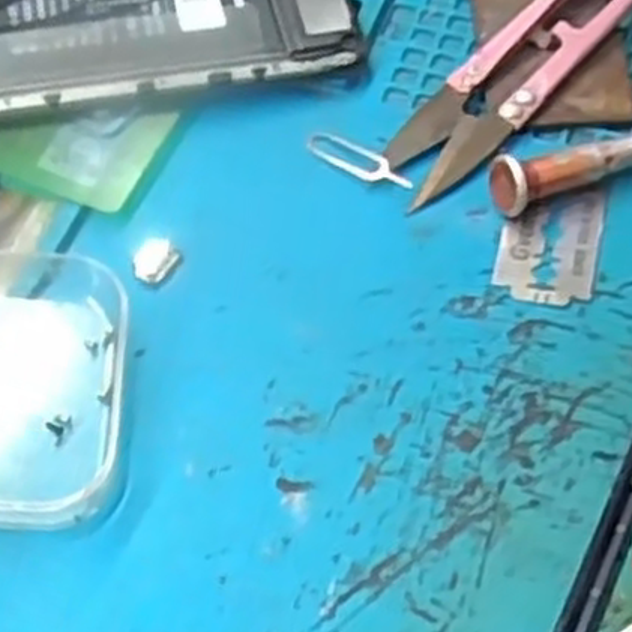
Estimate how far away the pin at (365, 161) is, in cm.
26.1
